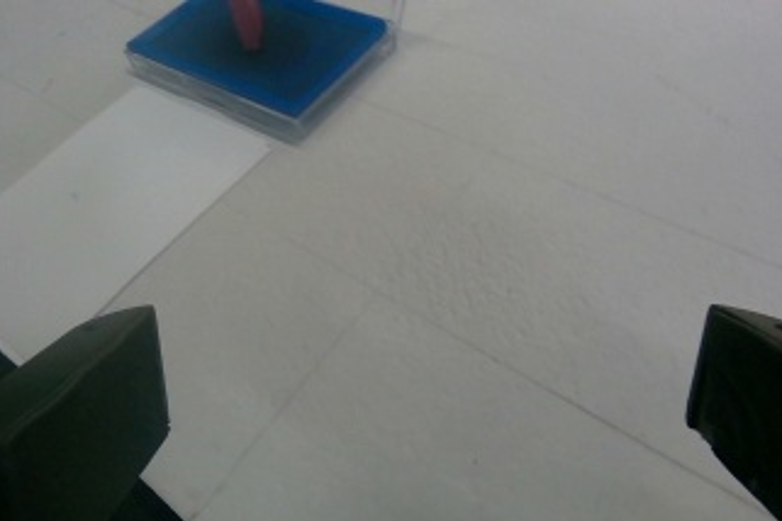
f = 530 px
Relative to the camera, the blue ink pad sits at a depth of 0.285 metres.
